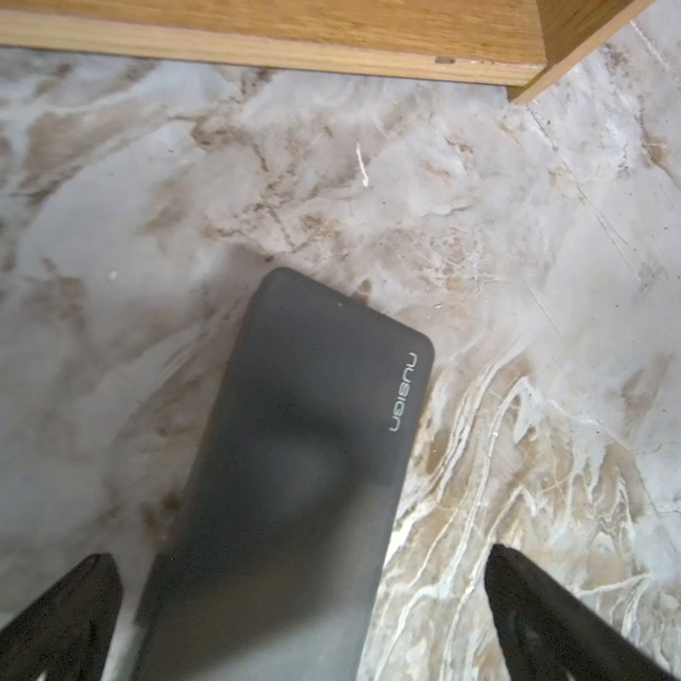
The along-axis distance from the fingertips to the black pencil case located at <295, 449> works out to 3.1 cm.
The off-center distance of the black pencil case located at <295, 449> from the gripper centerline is 0.2 cm to the left.
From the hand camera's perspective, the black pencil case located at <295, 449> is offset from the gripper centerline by 1.0 cm up.
